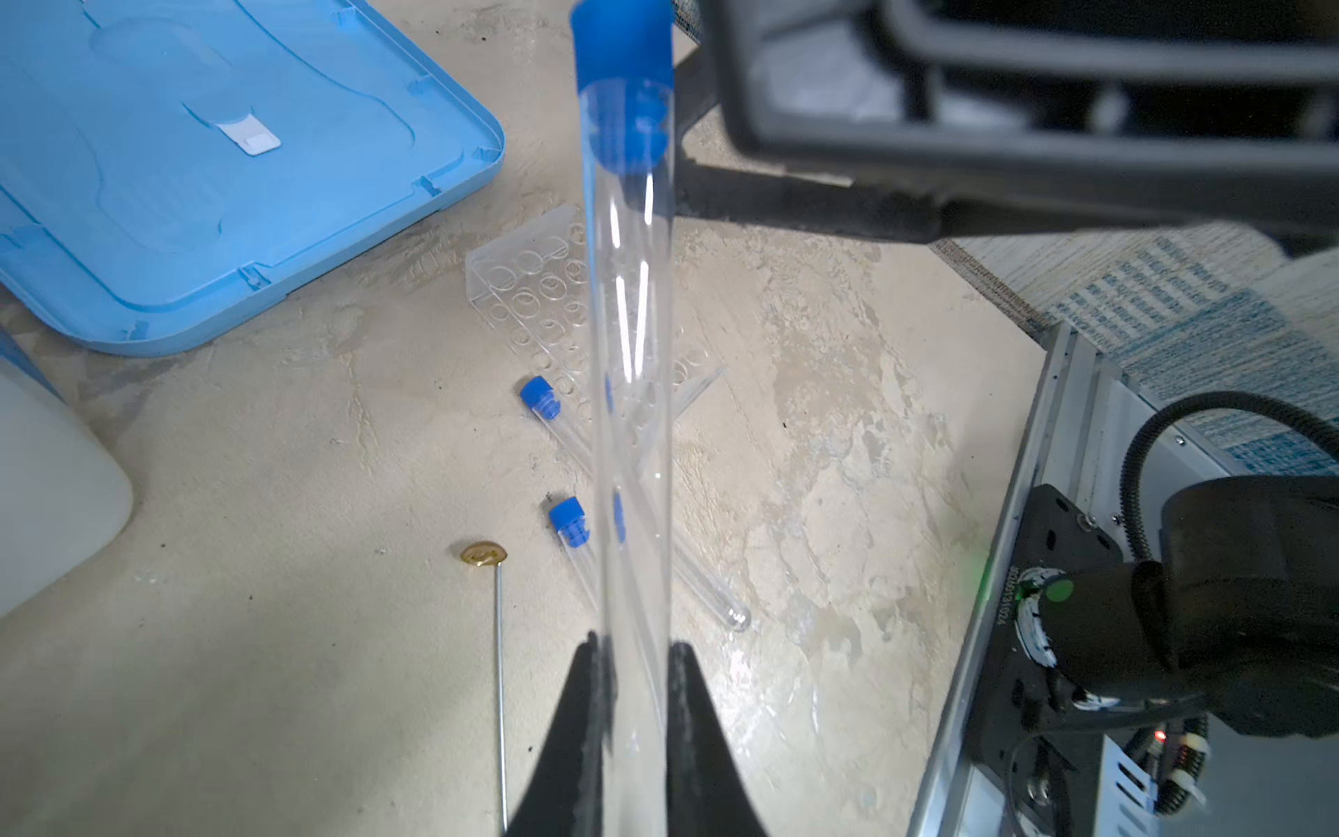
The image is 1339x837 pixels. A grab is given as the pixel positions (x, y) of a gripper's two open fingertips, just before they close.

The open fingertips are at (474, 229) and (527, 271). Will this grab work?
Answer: Yes

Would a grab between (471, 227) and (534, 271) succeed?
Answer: Yes

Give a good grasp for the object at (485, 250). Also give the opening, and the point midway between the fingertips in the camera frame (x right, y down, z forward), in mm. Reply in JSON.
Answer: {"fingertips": [[488, 232], [527, 262]], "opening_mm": 31, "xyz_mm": [-84, -91, 293]}

